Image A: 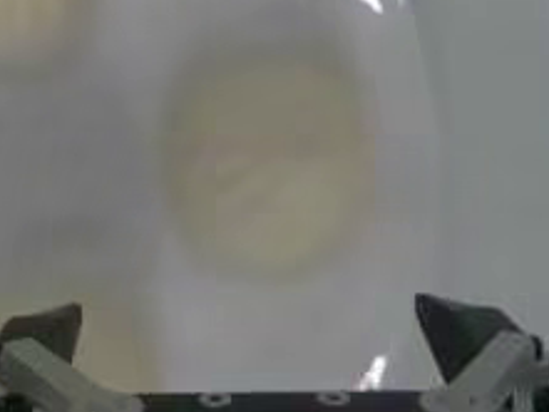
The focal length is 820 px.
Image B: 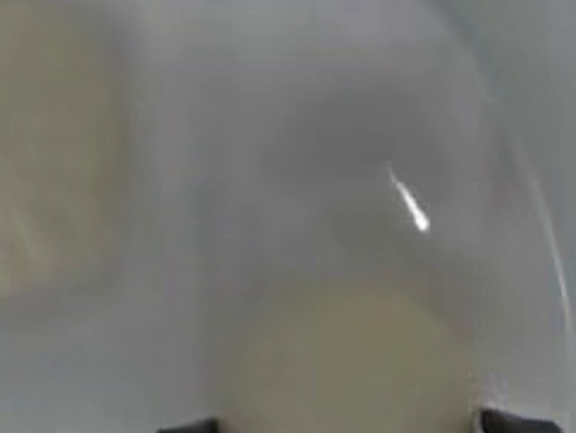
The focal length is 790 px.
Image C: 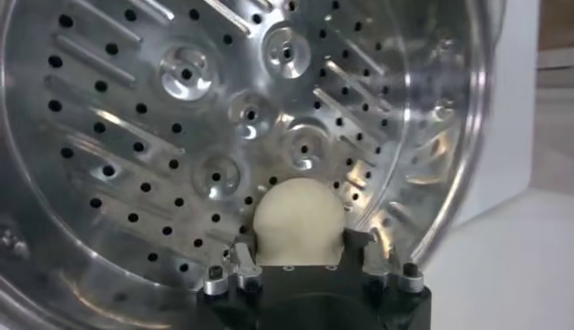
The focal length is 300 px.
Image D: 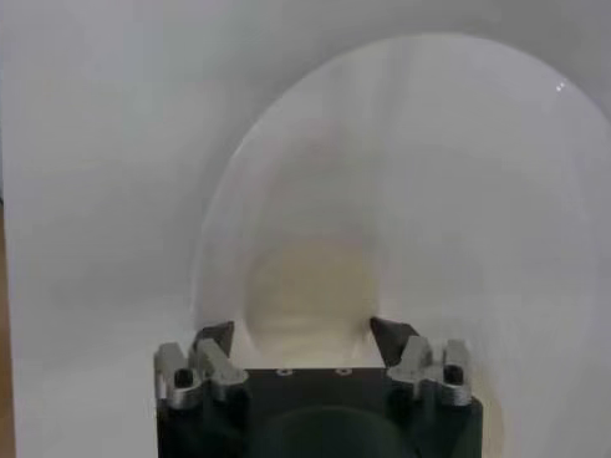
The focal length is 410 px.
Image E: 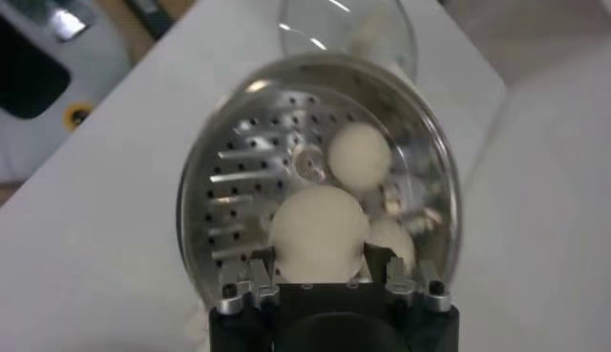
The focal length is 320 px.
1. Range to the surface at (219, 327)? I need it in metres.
Its depth is about 0.137m.
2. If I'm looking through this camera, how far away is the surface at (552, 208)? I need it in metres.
Roughly 0.480m from the viewpoint.
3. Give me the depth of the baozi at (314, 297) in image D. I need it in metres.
Looks like 0.259m.
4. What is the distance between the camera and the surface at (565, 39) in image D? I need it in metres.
About 0.295m from the camera.
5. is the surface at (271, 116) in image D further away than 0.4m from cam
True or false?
false
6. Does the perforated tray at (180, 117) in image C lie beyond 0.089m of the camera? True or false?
true
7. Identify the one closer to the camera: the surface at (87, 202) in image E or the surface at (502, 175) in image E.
Looks like the surface at (87, 202) in image E.
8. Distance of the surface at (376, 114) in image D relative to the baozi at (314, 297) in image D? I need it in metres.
Around 0.117m, point to point.
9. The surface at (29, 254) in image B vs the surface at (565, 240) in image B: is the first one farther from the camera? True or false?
false
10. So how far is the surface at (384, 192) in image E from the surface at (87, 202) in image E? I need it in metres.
I get 0.376m.
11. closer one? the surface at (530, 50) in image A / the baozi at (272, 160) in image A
The baozi at (272, 160) in image A is the nearer one.
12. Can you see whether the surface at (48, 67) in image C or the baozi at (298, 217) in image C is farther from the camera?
The baozi at (298, 217) in image C, I'd say.
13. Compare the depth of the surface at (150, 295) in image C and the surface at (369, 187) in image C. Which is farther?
The surface at (369, 187) in image C lies farther out.
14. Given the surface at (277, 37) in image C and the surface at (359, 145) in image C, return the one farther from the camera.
The surface at (359, 145) in image C sits farther back.
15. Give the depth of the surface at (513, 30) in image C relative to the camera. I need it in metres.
The camera is 0.489m from the surface at (513, 30) in image C.
